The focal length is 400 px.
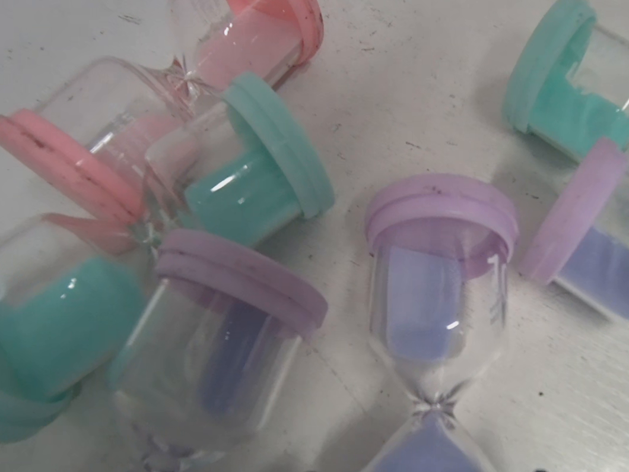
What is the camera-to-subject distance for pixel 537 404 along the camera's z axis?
0.341 ft

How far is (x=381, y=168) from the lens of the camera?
14.6 centimetres

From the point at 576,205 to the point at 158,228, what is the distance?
0.392 ft

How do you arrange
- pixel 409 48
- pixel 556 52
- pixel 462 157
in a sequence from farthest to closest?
pixel 409 48, pixel 462 157, pixel 556 52

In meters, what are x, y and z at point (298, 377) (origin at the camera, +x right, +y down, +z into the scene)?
(-0.003, 0.040, 0.120)

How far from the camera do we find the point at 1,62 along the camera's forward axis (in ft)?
0.650

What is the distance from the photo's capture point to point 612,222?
9.3 centimetres

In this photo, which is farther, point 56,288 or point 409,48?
point 409,48

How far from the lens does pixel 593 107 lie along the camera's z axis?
0.376 ft

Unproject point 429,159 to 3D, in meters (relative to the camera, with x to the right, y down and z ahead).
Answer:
(0.044, -0.027, 0.144)

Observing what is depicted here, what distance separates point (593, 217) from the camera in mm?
91

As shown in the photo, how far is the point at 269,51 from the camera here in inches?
5.96

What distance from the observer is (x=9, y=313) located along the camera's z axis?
0.362 ft

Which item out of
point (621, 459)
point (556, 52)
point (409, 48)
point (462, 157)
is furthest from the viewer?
point (409, 48)

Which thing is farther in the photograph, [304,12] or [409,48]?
[409,48]

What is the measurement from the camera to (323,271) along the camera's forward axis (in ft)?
0.436

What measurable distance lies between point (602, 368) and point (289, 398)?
0.094 m

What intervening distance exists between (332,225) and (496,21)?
0.119 meters

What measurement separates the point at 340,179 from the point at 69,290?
0.083m

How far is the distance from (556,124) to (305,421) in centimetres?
11.9

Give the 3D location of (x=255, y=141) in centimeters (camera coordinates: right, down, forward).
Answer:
(-1.5, -2.5, 11.8)

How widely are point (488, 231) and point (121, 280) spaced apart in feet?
0.334

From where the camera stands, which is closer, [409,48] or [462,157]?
[462,157]
